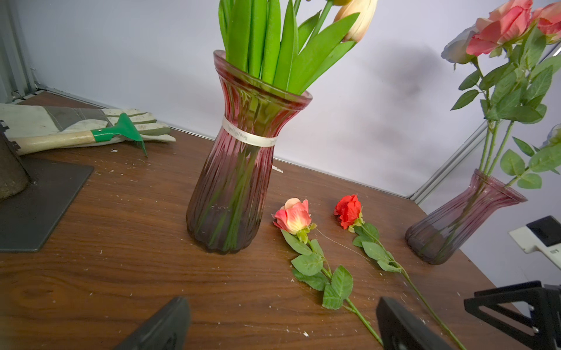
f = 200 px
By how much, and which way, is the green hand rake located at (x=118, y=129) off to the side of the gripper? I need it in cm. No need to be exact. 27 centimetres to the left
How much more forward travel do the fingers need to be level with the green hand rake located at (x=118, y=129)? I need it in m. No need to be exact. 0.27 metres
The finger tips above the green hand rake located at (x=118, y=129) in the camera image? no
